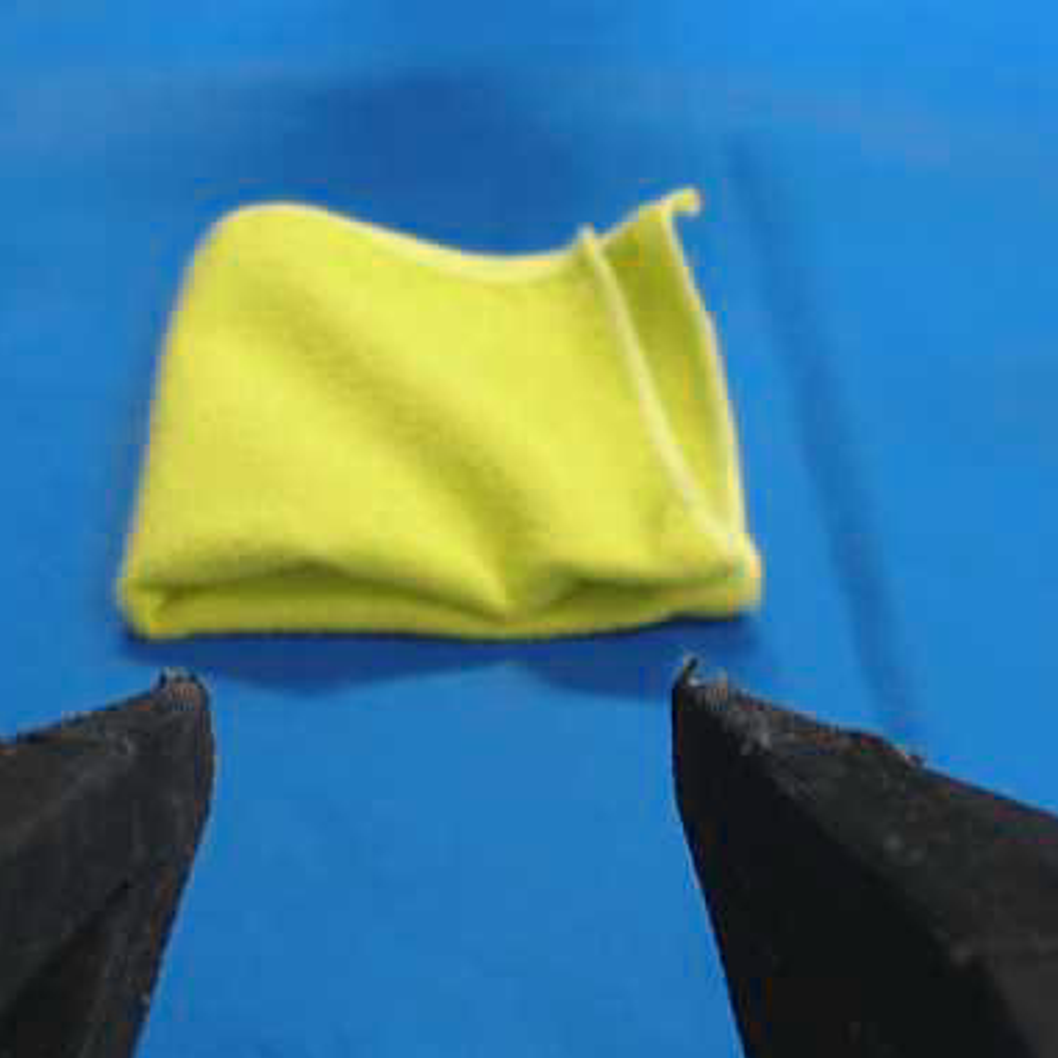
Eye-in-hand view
**Question:** From this photo, how wide is the towel @ (415, 437)?
**Answer:** Just about 14.4 centimetres.

**Question:** Work out how far the towel @ (415, 437) is from the camera's viewpoint.
**Answer:** The camera is 43.7 centimetres from the towel @ (415, 437).

